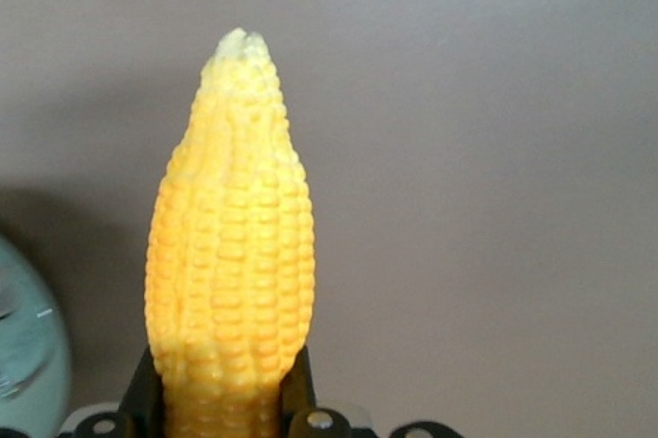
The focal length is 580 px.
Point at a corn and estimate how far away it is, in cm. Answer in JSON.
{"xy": [229, 260], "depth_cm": 13.1}
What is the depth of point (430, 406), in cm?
44.3
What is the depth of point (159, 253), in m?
0.140
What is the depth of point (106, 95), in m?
0.386
